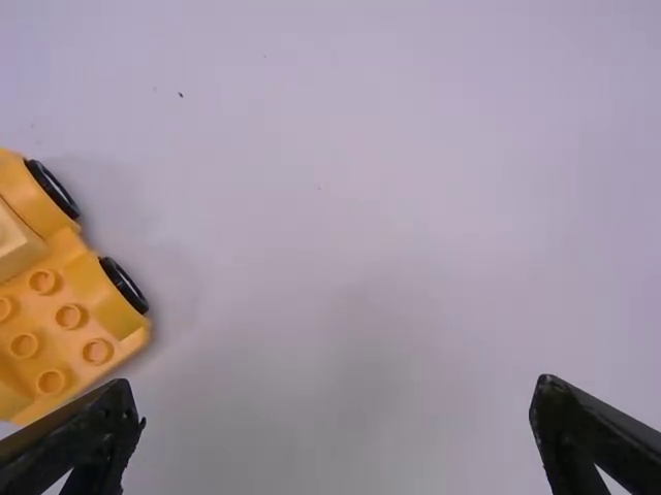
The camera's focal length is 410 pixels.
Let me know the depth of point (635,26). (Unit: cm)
28.3 cm from the camera.
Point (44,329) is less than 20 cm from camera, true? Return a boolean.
true
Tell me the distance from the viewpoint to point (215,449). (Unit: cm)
Looks like 16.7 cm.
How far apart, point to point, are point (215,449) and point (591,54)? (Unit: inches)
Around 12.7 in.
